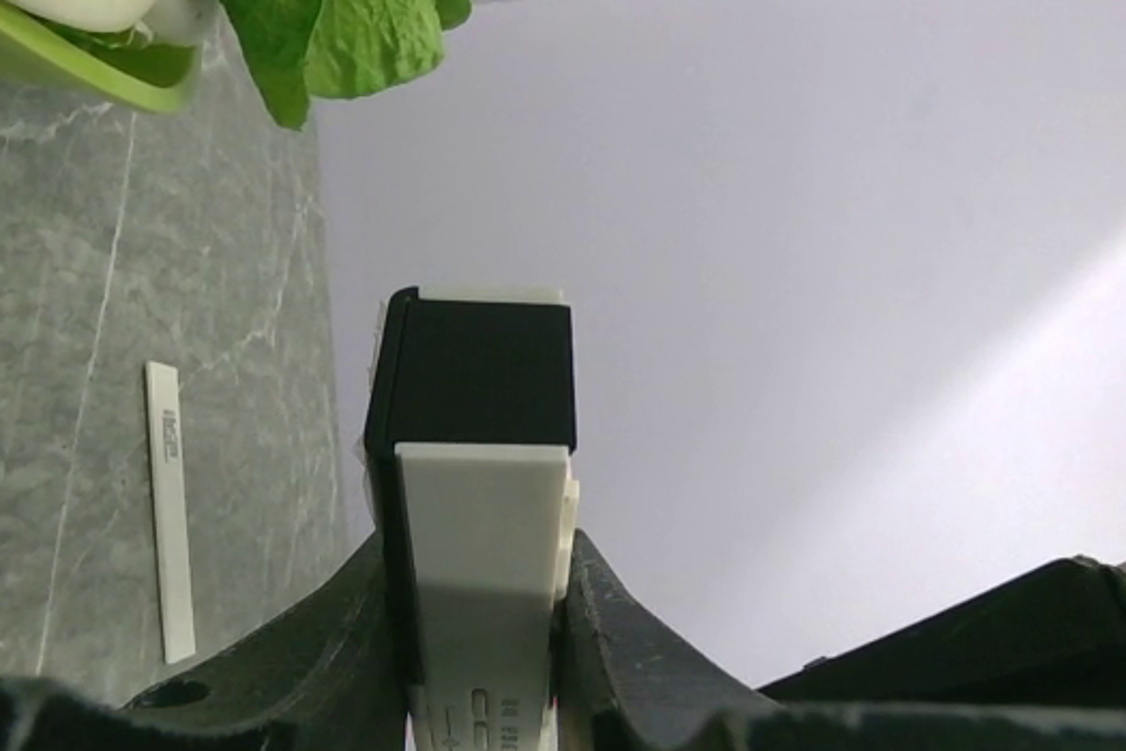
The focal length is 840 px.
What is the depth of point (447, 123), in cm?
86.5
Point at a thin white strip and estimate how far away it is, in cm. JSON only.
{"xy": [164, 380], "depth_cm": 43.5}
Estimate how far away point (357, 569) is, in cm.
11.7
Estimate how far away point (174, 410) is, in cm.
44.2
